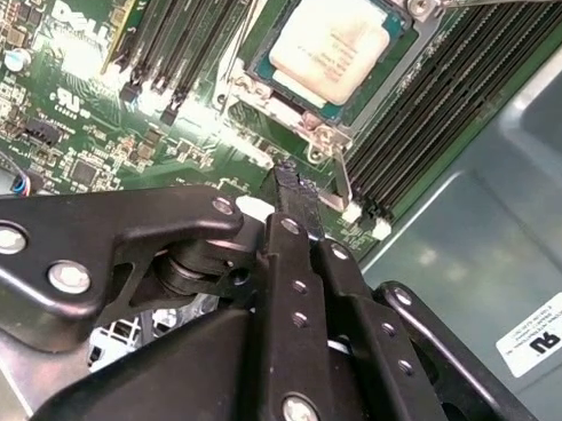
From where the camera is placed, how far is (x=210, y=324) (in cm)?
8.0

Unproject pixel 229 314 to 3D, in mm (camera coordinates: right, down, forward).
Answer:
(-10, 20, 85)

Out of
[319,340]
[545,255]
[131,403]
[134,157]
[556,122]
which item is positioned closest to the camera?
[131,403]

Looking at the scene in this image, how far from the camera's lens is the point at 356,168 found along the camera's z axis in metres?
0.241

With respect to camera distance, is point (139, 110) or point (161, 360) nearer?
point (161, 360)

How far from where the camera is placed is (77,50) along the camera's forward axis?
0.681 feet

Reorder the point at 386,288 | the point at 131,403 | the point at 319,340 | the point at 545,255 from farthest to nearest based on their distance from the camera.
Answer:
the point at 545,255 → the point at 386,288 → the point at 319,340 → the point at 131,403

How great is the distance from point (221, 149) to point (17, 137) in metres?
0.106

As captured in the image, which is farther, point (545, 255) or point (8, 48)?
point (8, 48)

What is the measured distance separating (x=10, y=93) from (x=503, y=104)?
0.792ft

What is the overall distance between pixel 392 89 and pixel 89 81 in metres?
0.145

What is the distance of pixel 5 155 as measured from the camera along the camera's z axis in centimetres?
23.1

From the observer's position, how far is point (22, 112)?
221mm

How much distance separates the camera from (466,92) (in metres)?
0.223

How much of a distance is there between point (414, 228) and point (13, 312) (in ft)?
0.711

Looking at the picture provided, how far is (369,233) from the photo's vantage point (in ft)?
0.877

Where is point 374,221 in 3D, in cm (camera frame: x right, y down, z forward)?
(4.9, 0.6, 24.3)

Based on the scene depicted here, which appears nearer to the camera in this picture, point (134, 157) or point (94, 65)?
point (94, 65)

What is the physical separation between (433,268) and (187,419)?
0.602 ft

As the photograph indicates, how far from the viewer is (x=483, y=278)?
0.632 ft

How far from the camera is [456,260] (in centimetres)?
21.2

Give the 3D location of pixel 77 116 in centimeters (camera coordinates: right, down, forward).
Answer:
(-10.2, -4.8, 22.3)

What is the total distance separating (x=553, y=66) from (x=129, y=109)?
0.202 m
